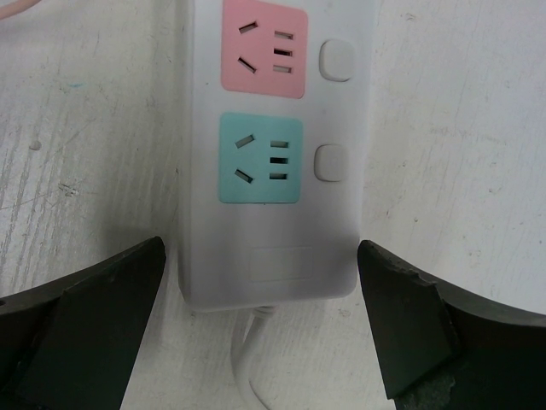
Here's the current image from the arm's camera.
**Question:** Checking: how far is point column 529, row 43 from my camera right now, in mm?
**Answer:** 209 mm

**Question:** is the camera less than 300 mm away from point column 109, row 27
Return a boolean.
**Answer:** true

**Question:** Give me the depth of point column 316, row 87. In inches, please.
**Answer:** 5.2 in

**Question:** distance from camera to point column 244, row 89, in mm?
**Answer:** 124 mm

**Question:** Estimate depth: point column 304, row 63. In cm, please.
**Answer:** 13.0 cm

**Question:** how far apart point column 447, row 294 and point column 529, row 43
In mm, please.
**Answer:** 212 mm

